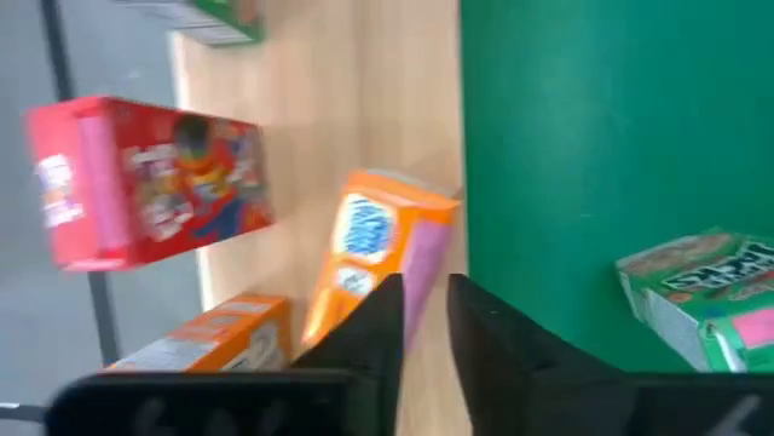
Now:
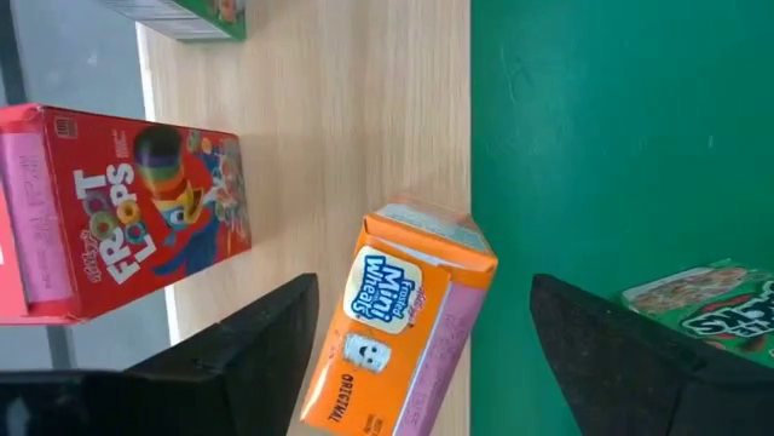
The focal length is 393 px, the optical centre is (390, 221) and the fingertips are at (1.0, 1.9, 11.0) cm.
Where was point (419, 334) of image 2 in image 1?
[395, 261]
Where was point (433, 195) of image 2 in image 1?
[428, 173]
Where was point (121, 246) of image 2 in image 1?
[166, 210]
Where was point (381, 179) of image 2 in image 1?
[383, 162]
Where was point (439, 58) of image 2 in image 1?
[431, 56]
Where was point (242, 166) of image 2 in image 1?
[263, 153]
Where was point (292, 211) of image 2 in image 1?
[306, 194]
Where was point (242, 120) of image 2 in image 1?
[262, 112]
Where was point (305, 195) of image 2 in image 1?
[317, 179]
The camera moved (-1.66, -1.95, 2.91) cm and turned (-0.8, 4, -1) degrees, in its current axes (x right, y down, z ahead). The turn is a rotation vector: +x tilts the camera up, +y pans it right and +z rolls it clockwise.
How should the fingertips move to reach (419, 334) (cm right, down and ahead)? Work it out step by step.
Same point in image 1: (395, 261)
Lens distortion: small
Without the rotation = (395, 261) rotated by (0.8, -4, 1) degrees = (367, 255)
Disparity in y = 255 - 334 = -79 px
Pixels from centre = 255 - 221 = 34 px
Depth = (focal length · move down - pixels from centre · move ahead) / disparity = (393 · (-1.95) - 34 · 2.91) / (-79) = (-766.35 - 98.94) / (-79) = -865.29 / (-79) = 11.0 cm
Right of the camera = (x - centre x) · depth / focal length = (419 - 390) · 11.0 / 393 = 0.8 cm
Down from the camera = (y - centre y) · depth / focal length = (334 - 221) · 11.0 / 393 = 3.2 cm
Offset = (right, down, depth) - fingertips = (0.8, 3.2, 11.0) - (1.0, 1.9, 11.0) = (-0.2, 1.3, 0.0) cm
Between the fingers? maybe
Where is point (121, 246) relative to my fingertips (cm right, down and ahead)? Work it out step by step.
Same point in image 1: (166, 210)
Lens distortion: small
Without the rotation = (166, 210) rotated by (0.8, -4, 1) degrees = (128, 200)
Disparity in y = 200 - 246 = -46 px
Pixels from centre = 200 - 221 = -21 px
Depth = (focal length · move down - pixels from centre · move ahead) / disparity = (393 · (-1.95) - (-21) · 2.91) / (-46) = (-766.35 - (-61.11)) / (-46) = -705.24 / (-46) = 15.3 cm
Right of the camera = (x - centre x) · depth / focal length = (121 - 390) · 15.3 / 393 = -10.5 cm
Down from the camera = (y - centre y) · depth / focal length = (246 - 221) · 15.3 / 393 = 1.0 cm
Offset = (right, down, depth) - fingertips = (-10.5, 1.0, 15.3) - (1.0, 1.9, 11.0) = (-11.5, -0.9, 4.3) cm
Between the fingers? no
